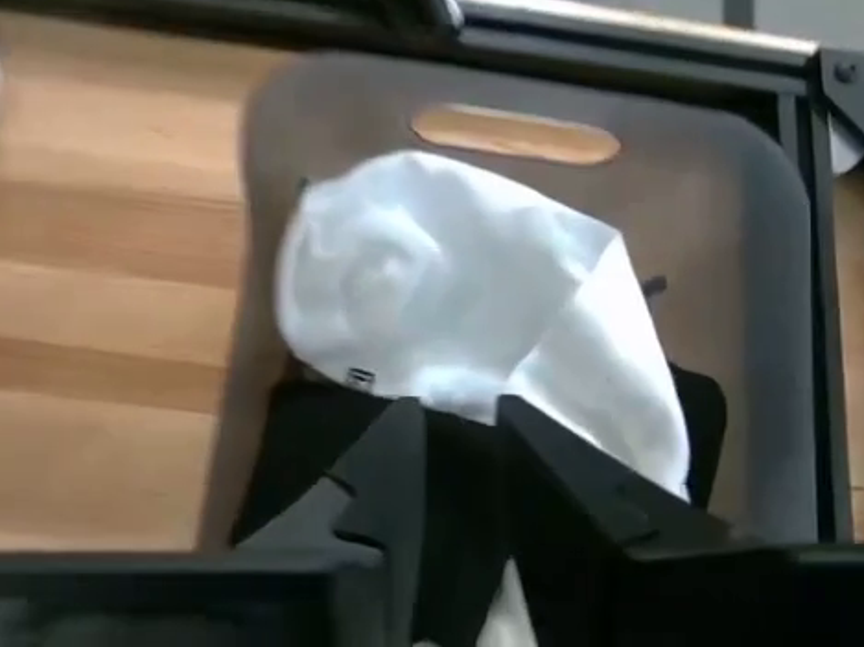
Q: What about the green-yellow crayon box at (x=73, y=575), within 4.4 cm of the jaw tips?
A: I can't see the green-yellow crayon box here.
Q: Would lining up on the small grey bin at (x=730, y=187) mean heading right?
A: yes
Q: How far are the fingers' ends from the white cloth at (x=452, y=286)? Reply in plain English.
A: Measured at the fingertips, my distance to the white cloth at (x=452, y=286) is 7 cm.
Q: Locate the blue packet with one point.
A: I can't see the blue packet here.
